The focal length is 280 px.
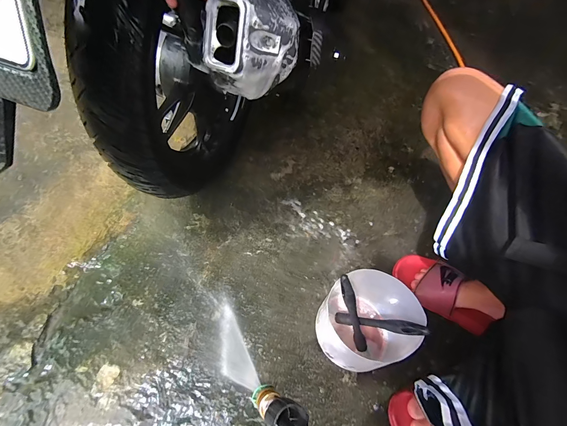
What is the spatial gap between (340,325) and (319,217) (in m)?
0.27

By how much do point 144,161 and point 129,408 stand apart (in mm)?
418

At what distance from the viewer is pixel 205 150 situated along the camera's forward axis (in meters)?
0.65

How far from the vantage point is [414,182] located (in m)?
0.81

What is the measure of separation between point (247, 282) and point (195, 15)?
0.48 m

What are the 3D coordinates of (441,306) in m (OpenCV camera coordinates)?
(0.339, 0.201, 0.605)

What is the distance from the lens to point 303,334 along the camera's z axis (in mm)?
573

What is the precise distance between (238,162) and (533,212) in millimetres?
634

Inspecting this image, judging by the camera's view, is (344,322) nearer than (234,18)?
No

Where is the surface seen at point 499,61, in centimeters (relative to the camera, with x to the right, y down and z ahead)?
(96.5, -67.6, 126.1)

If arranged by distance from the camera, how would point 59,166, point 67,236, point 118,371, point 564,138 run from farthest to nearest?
point 564,138 > point 59,166 > point 67,236 > point 118,371

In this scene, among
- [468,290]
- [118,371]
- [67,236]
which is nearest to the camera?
[118,371]

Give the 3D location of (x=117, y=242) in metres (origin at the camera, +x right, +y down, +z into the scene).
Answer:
(-0.380, 0.068, 0.648)

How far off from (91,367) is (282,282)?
0.39m

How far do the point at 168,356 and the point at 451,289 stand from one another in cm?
57.7

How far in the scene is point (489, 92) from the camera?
0.46 metres

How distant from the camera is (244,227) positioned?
689 mm

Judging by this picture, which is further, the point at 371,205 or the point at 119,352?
the point at 371,205

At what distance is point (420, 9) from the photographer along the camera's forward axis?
1249 millimetres

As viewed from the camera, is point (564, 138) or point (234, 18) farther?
point (564, 138)

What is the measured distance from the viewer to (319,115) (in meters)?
0.92

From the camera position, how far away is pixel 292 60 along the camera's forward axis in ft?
1.16

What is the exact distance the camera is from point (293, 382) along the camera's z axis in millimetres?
524
